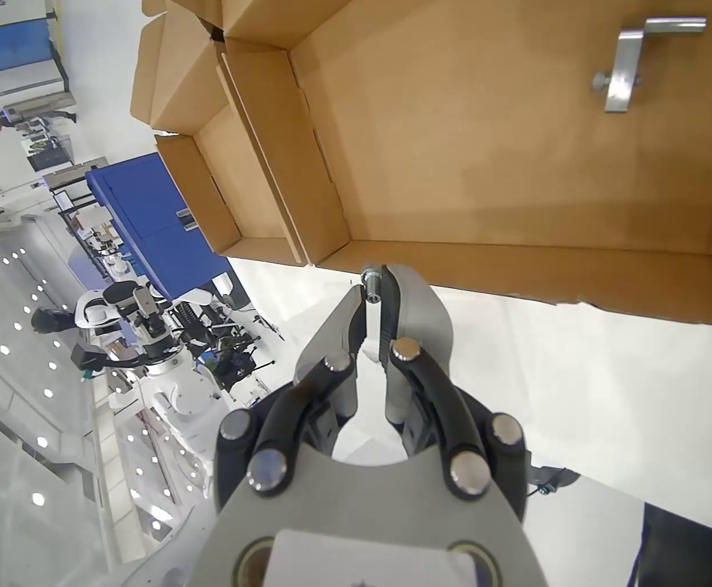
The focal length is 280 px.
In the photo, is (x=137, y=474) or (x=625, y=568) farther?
(x=137, y=474)

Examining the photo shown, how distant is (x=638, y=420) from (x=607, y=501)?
5.352 ft

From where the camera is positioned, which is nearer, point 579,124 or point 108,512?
point 579,124

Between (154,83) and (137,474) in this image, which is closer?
(154,83)

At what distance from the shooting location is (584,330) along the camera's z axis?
21.3 cm

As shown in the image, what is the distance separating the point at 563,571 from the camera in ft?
4.855

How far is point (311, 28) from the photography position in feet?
0.714

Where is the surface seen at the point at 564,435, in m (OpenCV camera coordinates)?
(0.226, 0.153, 0.284)

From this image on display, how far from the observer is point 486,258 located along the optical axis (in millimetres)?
205

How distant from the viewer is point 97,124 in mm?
3594

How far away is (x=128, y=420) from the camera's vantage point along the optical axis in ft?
15.819

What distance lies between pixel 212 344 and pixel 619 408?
3.356 m

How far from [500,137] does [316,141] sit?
185mm

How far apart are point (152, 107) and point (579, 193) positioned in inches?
22.73

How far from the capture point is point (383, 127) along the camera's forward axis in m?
0.230

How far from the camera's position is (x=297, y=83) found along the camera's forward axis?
0.263m

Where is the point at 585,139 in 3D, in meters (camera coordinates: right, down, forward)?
(0.136, -0.091, 0.149)
